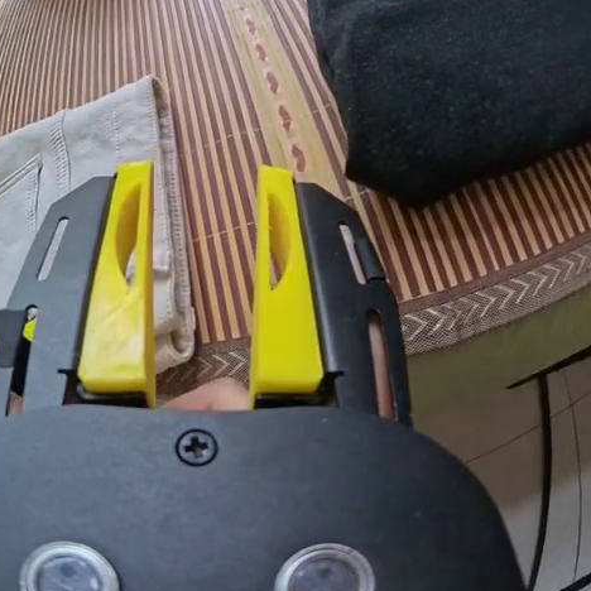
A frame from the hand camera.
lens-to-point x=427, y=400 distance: 24.8 centimetres
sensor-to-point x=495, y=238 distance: 24.9 centimetres
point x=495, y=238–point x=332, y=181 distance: 13.4 centimetres
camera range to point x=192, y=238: 28.2 centimetres
